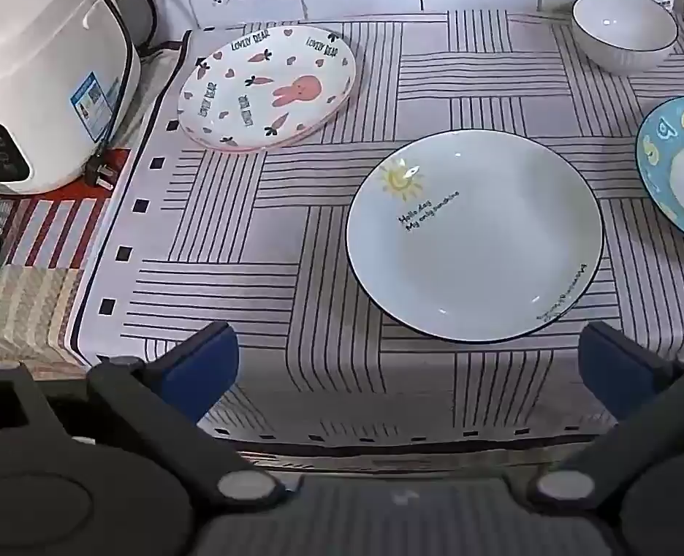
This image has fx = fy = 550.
What's the straight distance from the small sun drawing at (403,178) over to the white rice cooker at (24,79)? Give it in cm. No need to be exact. Number only.
Answer: 37
Find which of the spot at (517,302) and the spot at (266,448) lies farther from the camera.
Answer: spot at (266,448)
what depth is the spot at (246,426) at
Give it in cm. No need to be exact. Number only.
Answer: 53
Which would the camera see as farther away: the spot at (122,204) or the white rice cooker at (24,79)?
Answer: spot at (122,204)
How far is the spot at (267,240) from where the picture was taken? Give it in cm. No need to be exact. Number only.
Answer: 47
If I'm looking through this camera, how far away is the small sun drawing at (403,178)? Give it in cm. No need to be exact. Number only.
Answer: 46
Does the spot at (530,408) sit beyond the 70cm mark from the camera?
Answer: no
How far does the camera sit from the spot at (2,45)? Give it in cm. No need to be exact. Number only.
Answer: 40
